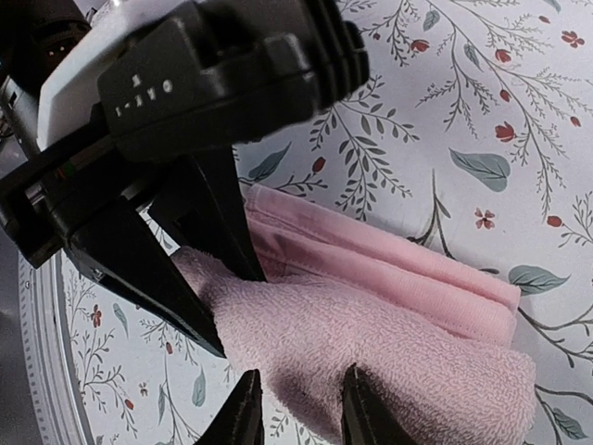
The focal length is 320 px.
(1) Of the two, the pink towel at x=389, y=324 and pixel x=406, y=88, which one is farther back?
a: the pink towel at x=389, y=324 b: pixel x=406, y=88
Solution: b
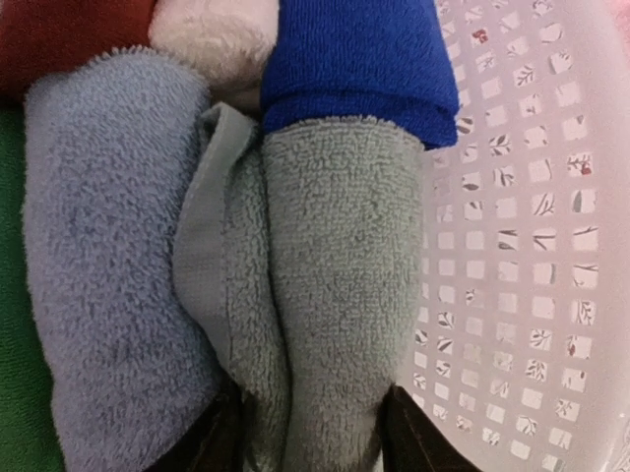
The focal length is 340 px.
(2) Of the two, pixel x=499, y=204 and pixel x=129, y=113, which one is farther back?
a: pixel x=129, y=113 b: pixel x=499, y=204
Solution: b
